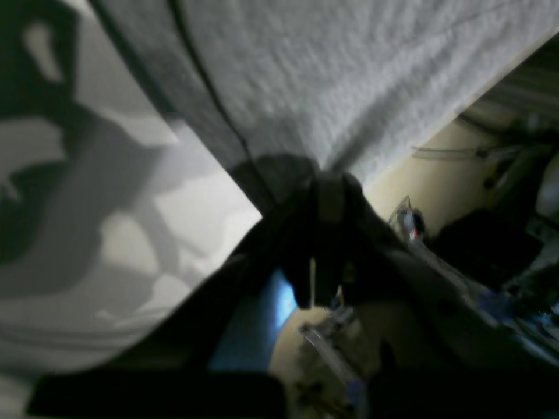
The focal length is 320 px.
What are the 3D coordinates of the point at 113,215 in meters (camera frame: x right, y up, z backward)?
(-0.073, -0.003, -0.152)

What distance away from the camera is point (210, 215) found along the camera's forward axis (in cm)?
17.7

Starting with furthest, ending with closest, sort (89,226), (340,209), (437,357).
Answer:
1. (89,226)
2. (340,209)
3. (437,357)

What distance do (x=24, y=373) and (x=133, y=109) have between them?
0.505 ft

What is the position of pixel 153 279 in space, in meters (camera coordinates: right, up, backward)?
(-0.068, -0.038, -0.184)

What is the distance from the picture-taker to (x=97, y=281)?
168mm

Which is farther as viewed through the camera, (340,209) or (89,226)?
(89,226)

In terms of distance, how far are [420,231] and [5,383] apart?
2.34m

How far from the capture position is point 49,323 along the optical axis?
0.17 meters

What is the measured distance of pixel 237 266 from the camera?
0.08m

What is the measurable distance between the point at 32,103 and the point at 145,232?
0.07 meters

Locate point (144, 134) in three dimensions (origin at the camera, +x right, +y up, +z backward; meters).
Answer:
(-0.054, 0.030, -0.137)

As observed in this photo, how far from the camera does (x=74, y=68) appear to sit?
0.379 ft

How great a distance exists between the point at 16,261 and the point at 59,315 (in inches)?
1.53

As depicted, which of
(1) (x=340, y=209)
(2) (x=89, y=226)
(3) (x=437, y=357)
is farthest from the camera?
(2) (x=89, y=226)

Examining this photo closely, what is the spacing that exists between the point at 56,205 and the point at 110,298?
0.06m

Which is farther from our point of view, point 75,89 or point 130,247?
point 130,247

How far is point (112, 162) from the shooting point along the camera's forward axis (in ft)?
0.46

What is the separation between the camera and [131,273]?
6.90 inches

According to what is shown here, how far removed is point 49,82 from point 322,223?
10.2cm

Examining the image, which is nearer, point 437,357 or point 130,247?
point 437,357

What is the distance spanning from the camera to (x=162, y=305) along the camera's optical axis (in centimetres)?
19.8

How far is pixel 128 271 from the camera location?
173 millimetres
